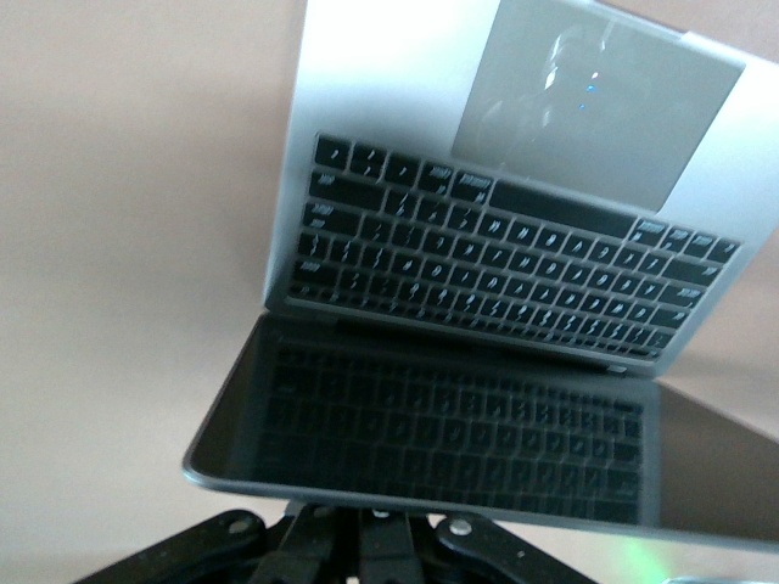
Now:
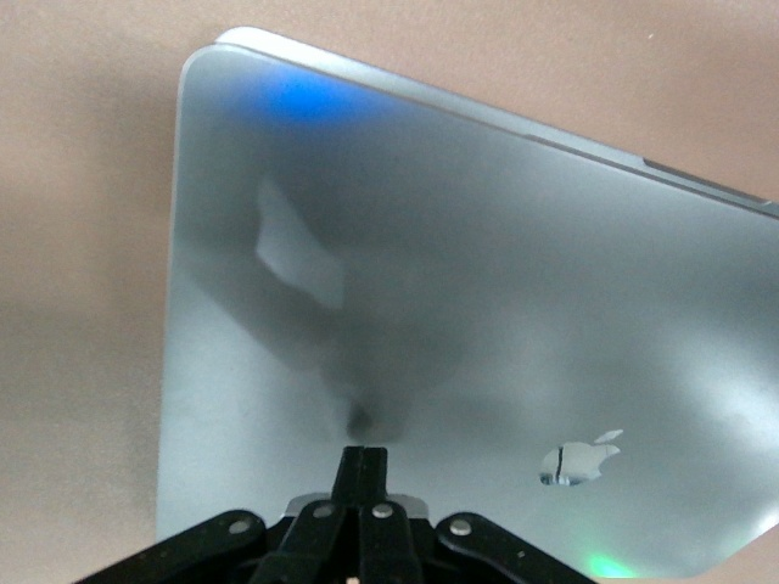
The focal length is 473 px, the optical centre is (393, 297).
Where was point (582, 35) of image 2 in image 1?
out of view
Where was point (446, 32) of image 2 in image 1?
out of view
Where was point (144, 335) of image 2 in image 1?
[266, 127]
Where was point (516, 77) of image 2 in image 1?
out of view
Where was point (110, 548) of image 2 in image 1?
[230, 304]
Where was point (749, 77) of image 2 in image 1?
out of view
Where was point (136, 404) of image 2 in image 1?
[257, 182]
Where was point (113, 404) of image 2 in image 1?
[243, 181]
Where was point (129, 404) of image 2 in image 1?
[252, 182]
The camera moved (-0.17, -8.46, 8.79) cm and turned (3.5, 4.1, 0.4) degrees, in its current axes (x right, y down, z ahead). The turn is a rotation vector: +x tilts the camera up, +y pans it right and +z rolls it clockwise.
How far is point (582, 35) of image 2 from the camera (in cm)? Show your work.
Match in image 1: out of view, so can't triangulate
Depth ≈ 12.8 cm
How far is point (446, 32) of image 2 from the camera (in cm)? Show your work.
Match in image 1: out of view, so can't triangulate
Depth ≈ 12.3 cm
